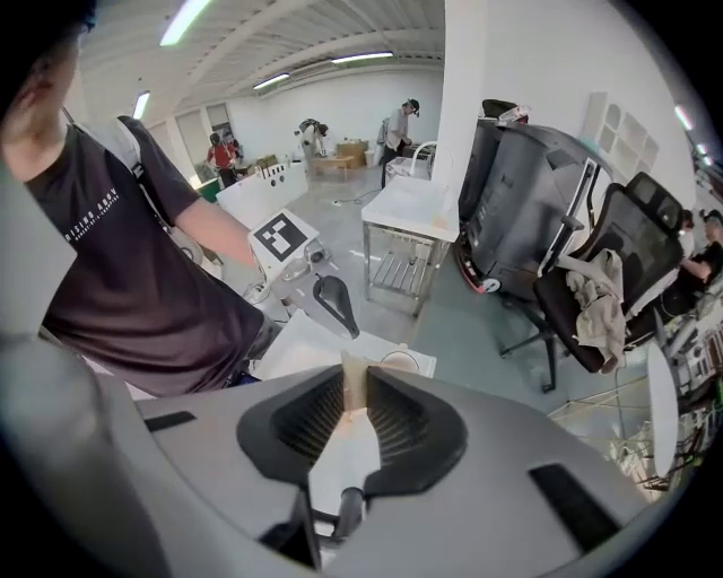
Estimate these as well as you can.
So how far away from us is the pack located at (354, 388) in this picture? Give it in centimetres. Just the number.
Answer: 10.6
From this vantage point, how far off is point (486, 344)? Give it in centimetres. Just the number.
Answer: 83.0
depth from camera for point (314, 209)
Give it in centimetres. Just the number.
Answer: 254.8
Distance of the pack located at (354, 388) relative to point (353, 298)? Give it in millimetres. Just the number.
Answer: 1364
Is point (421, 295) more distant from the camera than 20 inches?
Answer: Yes
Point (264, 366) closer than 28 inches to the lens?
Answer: Yes
